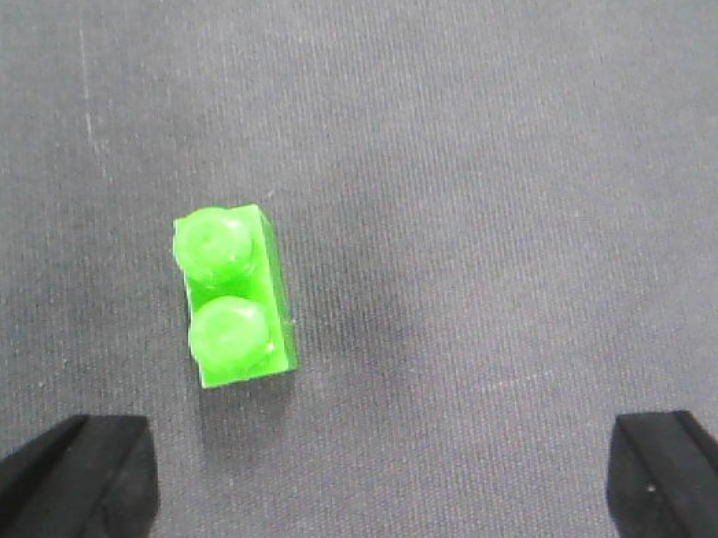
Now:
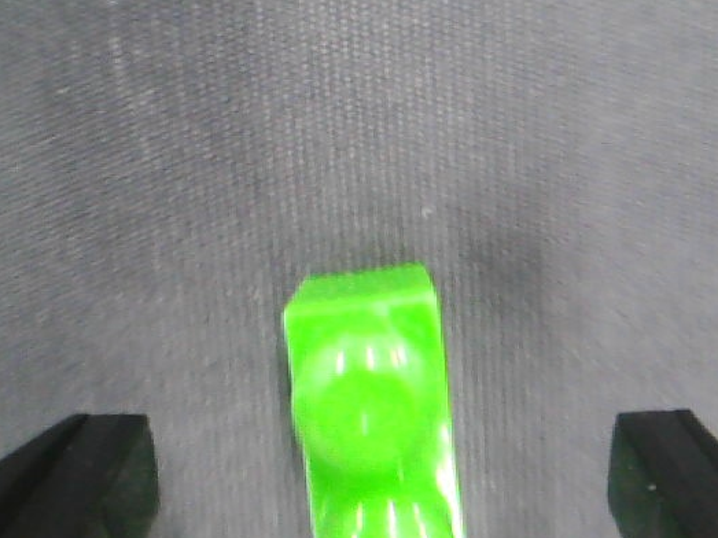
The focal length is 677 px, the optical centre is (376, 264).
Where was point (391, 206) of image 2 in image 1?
[251, 192]
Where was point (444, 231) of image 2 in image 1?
[281, 204]
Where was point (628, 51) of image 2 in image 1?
[372, 107]
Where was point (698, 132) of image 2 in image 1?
[414, 145]
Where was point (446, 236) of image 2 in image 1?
[283, 207]
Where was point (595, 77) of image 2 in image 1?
[356, 121]
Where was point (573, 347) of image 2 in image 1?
[361, 266]
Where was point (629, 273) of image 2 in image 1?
[388, 222]
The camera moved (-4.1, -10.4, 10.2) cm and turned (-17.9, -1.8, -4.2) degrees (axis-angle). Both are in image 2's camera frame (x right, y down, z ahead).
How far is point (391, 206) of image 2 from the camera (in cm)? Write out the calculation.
Match in image 1: (251, 192)
Lens distortion: small
Corrected for the turn = (251, 192) rotated by (17.9, 1.8, 4.2) degrees = (277, -45)
Shift in y = -45 - 206 = -251 px
Pixels from centre = -45 - 264 = -309 px
Depth = (focal length * move down - pixels from centre * move ahead) / shift = (677 * (-10.4) - (-309) * 10.2) / (-251) = (-7040.8 - (-3151.8)) / (-251) = -3889 / (-251) = 15.5 cm
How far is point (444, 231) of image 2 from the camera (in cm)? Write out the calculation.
Match in image 1: (281, 204)
Lens distortion: small
Corrected for the turn = (281, 204) rotated by (17.9, 1.8, 4.2) degrees = (309, -29)
Shift in y = -29 - 231 = -260 px
Pixels from centre = -29 - 264 = -293 px
Depth = (focal length * move down - pixels from centre * move ahead) / shift = (677 * (-10.4) - (-293) * 10.2) / (-260) = (-7040.8 - (-2988.6)) / (-260) = -4052.2 / (-260) = 15.6 cm
